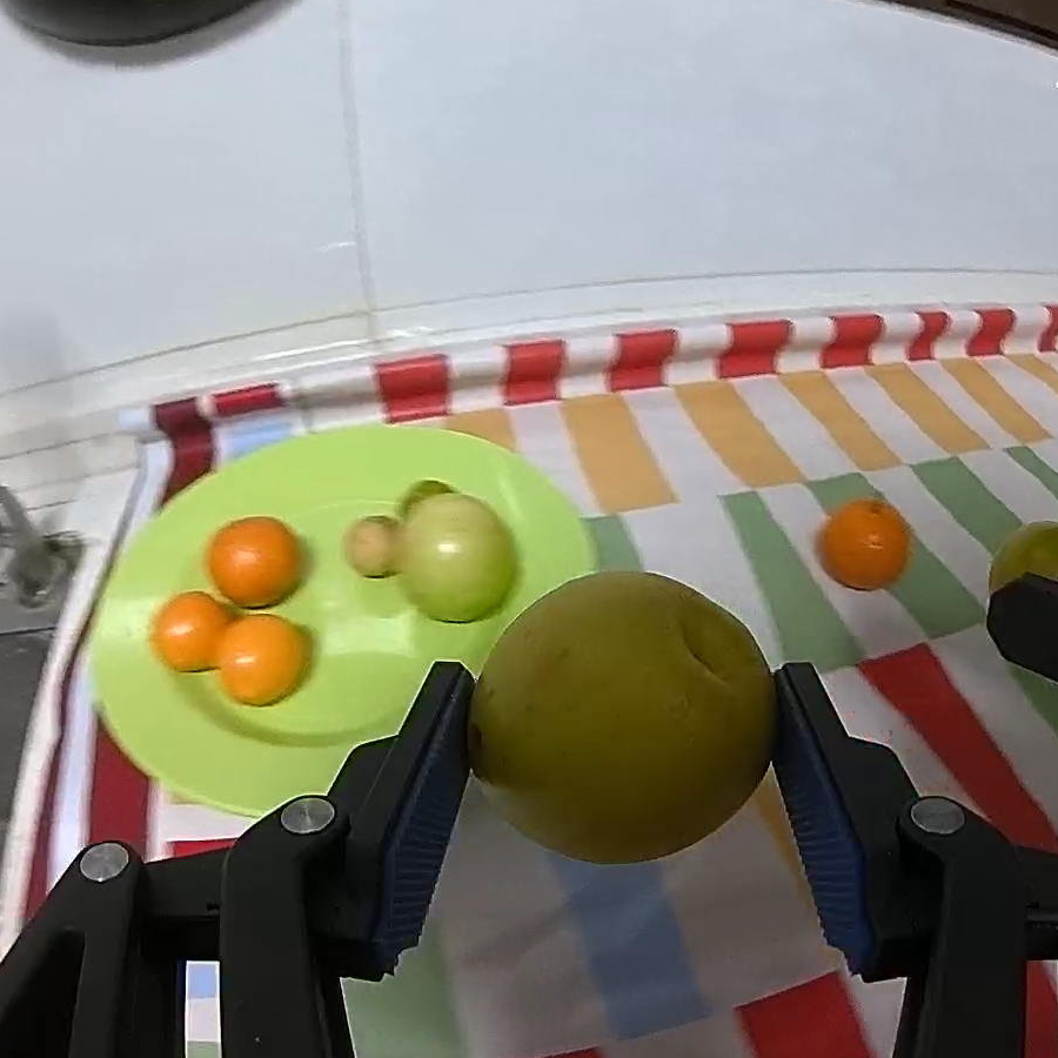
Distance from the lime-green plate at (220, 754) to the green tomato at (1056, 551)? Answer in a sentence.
The segment joining the green tomato at (1056, 551) and the lime-green plate at (220, 754) has a length of 257 mm.
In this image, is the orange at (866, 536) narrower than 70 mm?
yes
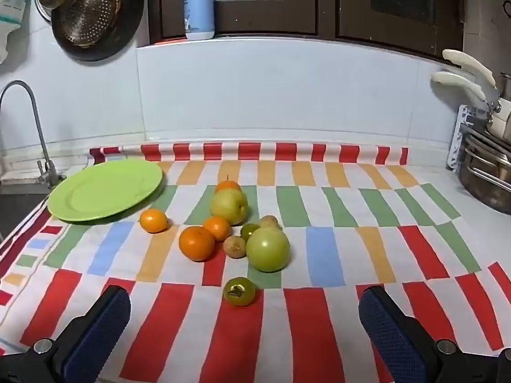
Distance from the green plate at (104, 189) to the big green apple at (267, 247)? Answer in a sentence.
The segment joining the big green apple at (267, 247) and the green plate at (104, 189) has a length of 335 mm.
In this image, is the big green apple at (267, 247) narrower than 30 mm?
no
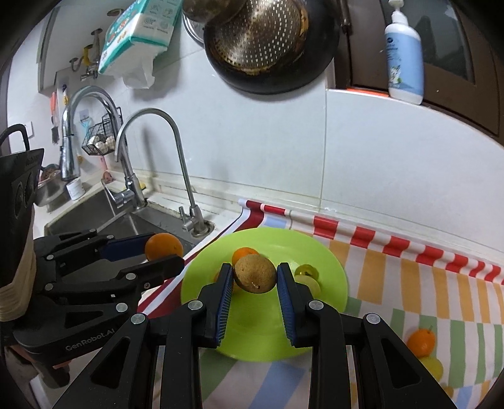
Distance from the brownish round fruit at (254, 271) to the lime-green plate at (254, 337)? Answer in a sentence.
The segment joining the lime-green plate at (254, 337) and the brownish round fruit at (254, 271) has a length of 125 mm.
